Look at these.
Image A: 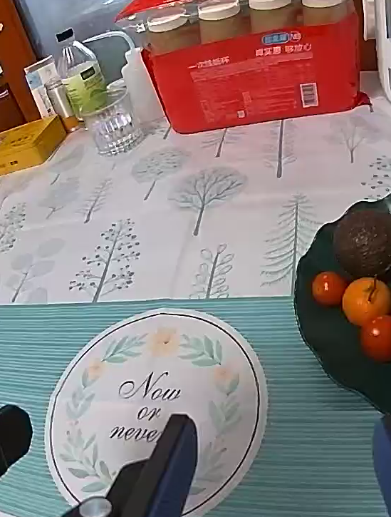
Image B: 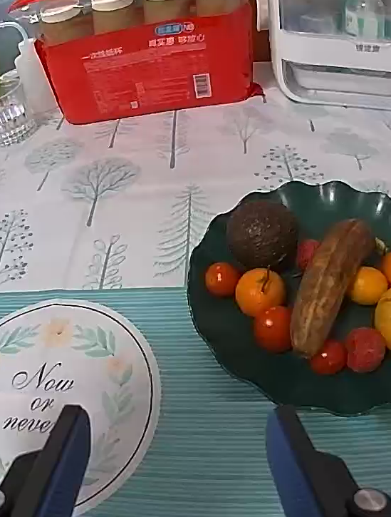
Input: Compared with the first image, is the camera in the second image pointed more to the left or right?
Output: right
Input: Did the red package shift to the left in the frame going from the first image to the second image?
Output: yes
